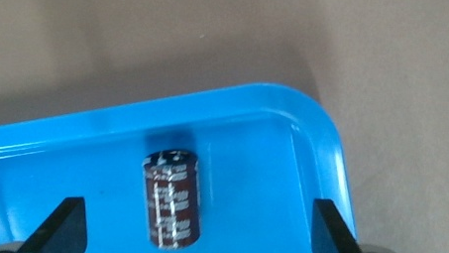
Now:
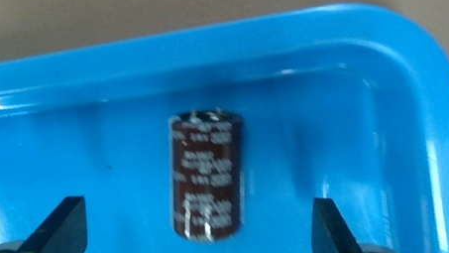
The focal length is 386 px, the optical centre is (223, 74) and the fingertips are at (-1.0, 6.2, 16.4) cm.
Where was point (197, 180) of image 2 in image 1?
[164, 207]
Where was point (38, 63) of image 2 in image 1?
[44, 124]
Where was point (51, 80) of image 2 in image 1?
[54, 137]
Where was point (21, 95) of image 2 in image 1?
[32, 146]
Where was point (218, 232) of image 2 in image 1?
[181, 242]
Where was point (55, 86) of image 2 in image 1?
[59, 140]
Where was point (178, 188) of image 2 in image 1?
[151, 212]
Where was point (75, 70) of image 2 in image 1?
[72, 130]
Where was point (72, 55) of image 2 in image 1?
[70, 118]
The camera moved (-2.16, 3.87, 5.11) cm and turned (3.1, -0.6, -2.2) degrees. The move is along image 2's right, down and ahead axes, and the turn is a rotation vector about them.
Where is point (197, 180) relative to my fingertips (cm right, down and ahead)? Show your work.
Match in image 1: (164, 207)
Lens distortion: small
Without the rotation = (164, 207) rotated by (-3.1, 0.6, 2.2) degrees = (161, 228)
Disparity in y = 228 - 180 = 48 px
Pixels from centre = 228 - 74 = 154 px
Depth = (focal length * move down - pixels from centre * move ahead) / disparity = (386 * 3.87 - 154 * 5.11) / 48 = (1493.82 - 786.94) / 48 = 706.88 / 48 = 14.7 cm
Right of the camera = (x - centre x) * depth / focal length = (197 - 223) * 14.7 / 386 = -1.0 cm
Down from the camera = (y - centre y) * depth / focal length = (180 - 74) * 14.7 / 386 = 4.0 cm
Offset = (right, down, depth) - fingertips = (-1.0, 4.0, 14.7) - (-1.0, 6.2, 16.4) = (0.0, -2.2, -1.7) cm
If I closed now, would that point be between the fingertips? no
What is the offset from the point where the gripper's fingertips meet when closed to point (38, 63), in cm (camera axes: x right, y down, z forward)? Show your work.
Match in image 1: (44, 124)
Lens distortion: small
Without the rotation = (44, 124) rotated by (-3.1, 0.6, 2.2) degrees = (45, 138)
Disparity in y = 138 - 63 = 75 px
Pixels from centre = 138 - 74 = 64 px
Depth = (focal length * move down - pixels from centre * move ahead) / disparity = (386 * 3.87 - 64 * 5.11) / 75 = (1493.82 - 327.04) / 75 = 1166.78 / 75 = 15.6 cm
Right of the camera = (x - centre x) * depth / focal length = (38 - 223) * 15.6 / 386 = -7.5 cm
Down from the camera = (y - centre y) * depth / focal length = (63 - 74) * 15.6 / 386 = -0.4 cm
Offset = (right, down, depth) - fingertips = (-7.5, -0.4, 15.6) - (-1.0, 6.2, 16.4) = (-6.5, -6.6, -0.8) cm
If I closed now, would that point be between the fingertips? no
